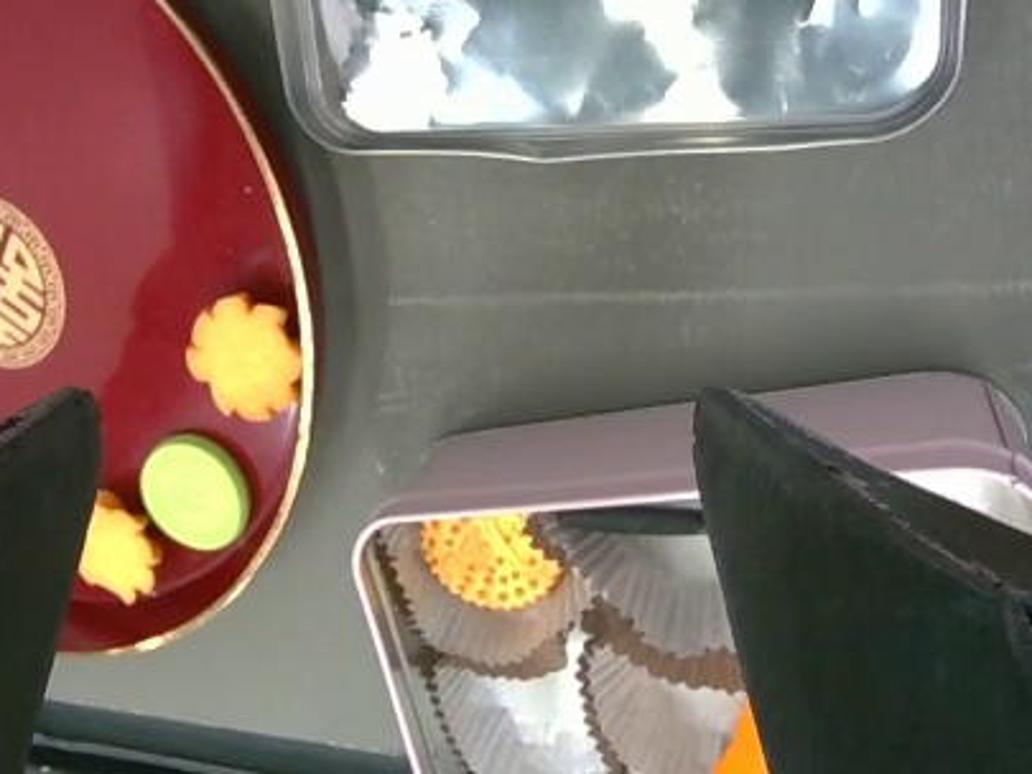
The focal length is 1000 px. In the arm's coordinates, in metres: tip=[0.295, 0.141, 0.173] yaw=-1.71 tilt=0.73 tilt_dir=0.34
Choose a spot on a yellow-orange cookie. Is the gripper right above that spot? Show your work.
Yellow-orange cookie: pixel (243, 352)
Where the gripper would land: (610, 220)
Offset right in the image ~ -0.117 m
Offset up in the image ~ -0.051 m
Image right, in the arm's axes = (cos(yaw), sin(yaw)) = (cos(-1.71), sin(-1.71)) = (-0.139, -0.990)
Image up, in the arm's axes = (-sin(yaw), cos(yaw)) = (0.990, -0.139)
Move = offset right * image right + offset up * image up = -0.117 * (-0.139, -0.990) + (-0.051) * (0.990, -0.139) = (-0.034, 0.123) m
Goal = tip + move = (0.295, 0.141) + (-0.034, 0.123) = (0.261, 0.264) m
Distance to move = sqrt((-0.034)**2 + 0.123**2) = 0.128 m
Lined up (within 0.02 m)? 0.128 >= 0.02, so no
